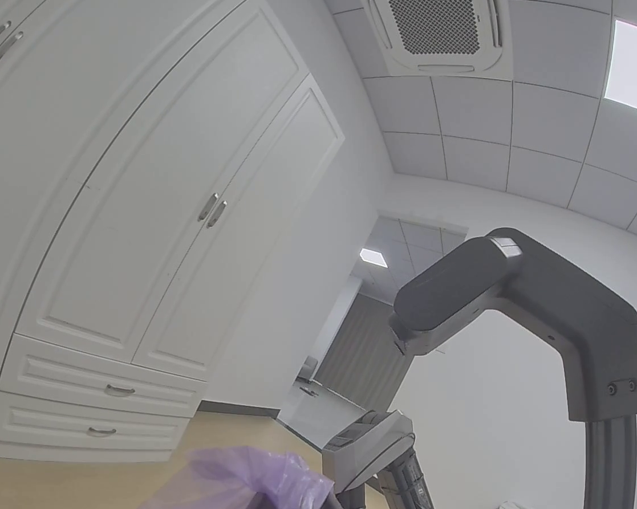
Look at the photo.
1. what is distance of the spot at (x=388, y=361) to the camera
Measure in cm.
Somewhere near 634.4 cm.
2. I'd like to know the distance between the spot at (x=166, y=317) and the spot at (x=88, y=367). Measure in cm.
~31.1 cm
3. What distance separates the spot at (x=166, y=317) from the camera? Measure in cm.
Close to 92.8 cm.
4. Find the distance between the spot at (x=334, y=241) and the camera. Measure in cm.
It's 267.7 cm away.
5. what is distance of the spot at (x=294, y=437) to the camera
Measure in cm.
Maybe 228.3 cm.
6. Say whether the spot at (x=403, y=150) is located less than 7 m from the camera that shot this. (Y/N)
Y.
